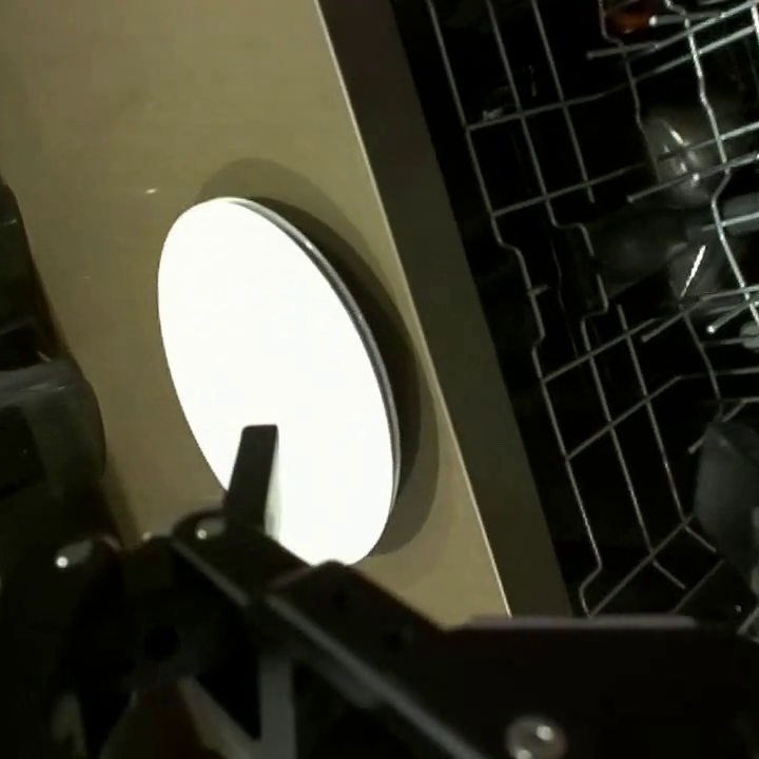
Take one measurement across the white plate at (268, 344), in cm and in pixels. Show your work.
Actual span ≈ 19.4 cm
Opposite edges: (197, 206), (363, 555)
Span in pixels = √((363 - 197)² + (555 - 206)²) = 386 px
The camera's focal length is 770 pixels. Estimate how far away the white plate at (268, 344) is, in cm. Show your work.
Depth = focal length · actual span / span in pixels = 770 · 19.4 / 386 = 38.7 cm
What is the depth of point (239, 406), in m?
0.453
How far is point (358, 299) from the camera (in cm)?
36.0
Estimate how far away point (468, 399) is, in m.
0.349
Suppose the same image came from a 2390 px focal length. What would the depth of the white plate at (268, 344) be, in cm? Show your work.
Depth = focal length · actual span / span in pixels = 2390 · 19.4 / 386 = 120.1 cm
